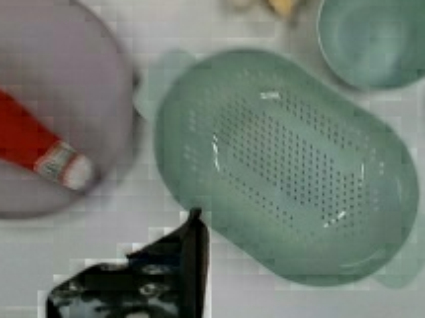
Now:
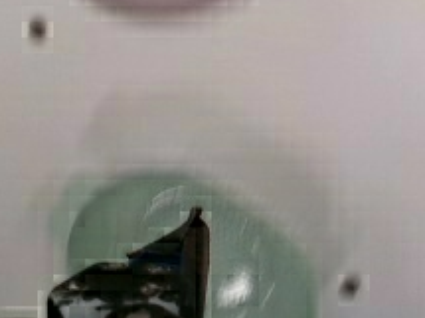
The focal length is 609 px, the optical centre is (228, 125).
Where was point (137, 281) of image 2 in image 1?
on the gripper
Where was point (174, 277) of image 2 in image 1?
on the gripper
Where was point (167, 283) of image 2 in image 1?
on the gripper
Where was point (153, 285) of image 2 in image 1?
on the gripper
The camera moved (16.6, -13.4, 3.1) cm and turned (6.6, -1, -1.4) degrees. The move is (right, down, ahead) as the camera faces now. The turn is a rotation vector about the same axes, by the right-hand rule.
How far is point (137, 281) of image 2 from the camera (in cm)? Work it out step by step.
Match in image 1: it moves with the camera, so can't triangulate
Estimated depth ~ 11.7 cm
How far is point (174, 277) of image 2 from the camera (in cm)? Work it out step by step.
Match in image 1: it moves with the camera, so can't triangulate
Estimated depth ~ 12.0 cm
